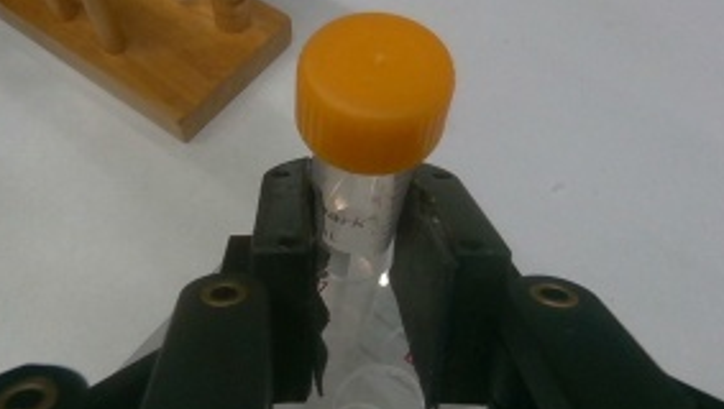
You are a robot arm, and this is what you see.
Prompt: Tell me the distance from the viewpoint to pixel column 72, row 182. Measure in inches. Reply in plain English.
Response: Roughly 7.5 in.

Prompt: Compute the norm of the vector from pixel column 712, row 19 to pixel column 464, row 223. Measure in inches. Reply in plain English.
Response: 10.0 in

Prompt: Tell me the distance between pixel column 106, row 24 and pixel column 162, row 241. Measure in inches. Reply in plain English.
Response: approx 3.2 in

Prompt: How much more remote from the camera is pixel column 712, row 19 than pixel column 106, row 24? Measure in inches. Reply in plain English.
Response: 3.2 in more distance.

